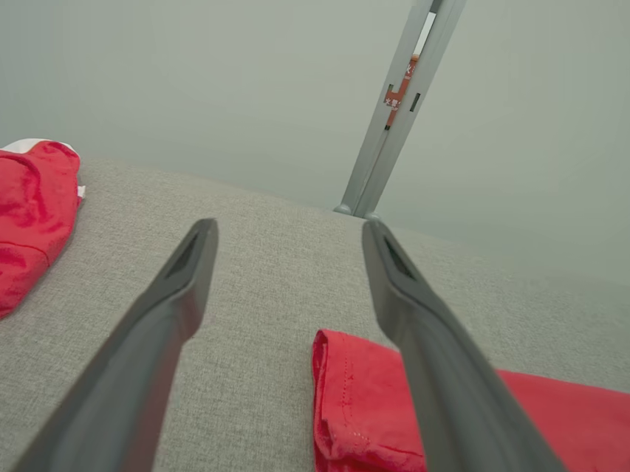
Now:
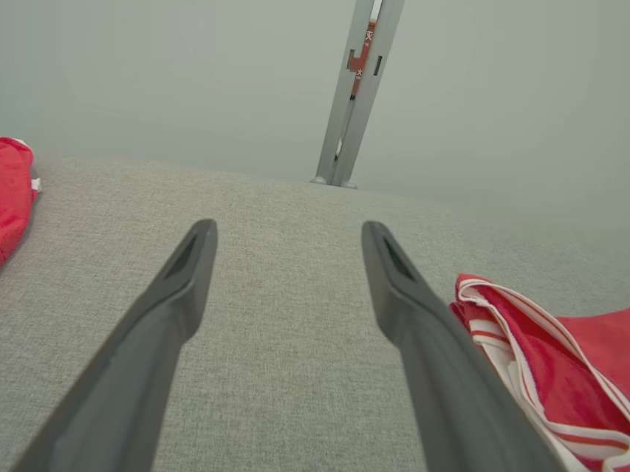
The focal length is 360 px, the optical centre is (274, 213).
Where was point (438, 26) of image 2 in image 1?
[480, 68]
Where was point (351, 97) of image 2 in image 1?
[386, 128]
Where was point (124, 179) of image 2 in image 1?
[163, 192]
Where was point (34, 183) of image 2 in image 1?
[80, 190]
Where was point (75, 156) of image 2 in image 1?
[116, 165]
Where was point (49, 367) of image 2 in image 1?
hidden
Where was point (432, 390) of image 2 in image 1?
on the gripper
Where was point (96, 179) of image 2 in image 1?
[136, 190]
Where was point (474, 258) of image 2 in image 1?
[507, 312]
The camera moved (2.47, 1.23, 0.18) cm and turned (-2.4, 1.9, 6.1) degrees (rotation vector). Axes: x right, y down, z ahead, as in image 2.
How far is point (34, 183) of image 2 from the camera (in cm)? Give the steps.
In image 1: (80, 190)
Lens distortion: small
Without the rotation = (80, 190) rotated by (2.4, -1.9, -6.1) degrees = (62, 196)
Disparity in x = 62 - 34 = 28 px
Pixels from centre = 62 - 274 = -212 px
Depth = (focal length * move right - pixels from centre * move ahead) / disparity = (360 * 2.47 - (-212) * 0.18) / 28 = (889.2 - (-38.16)) / 28 = 927.36 / 28 = 33.1 cm
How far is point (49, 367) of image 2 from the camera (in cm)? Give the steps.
In image 1: hidden, so can't triangulate
Estimated depth ~ 19.5 cm
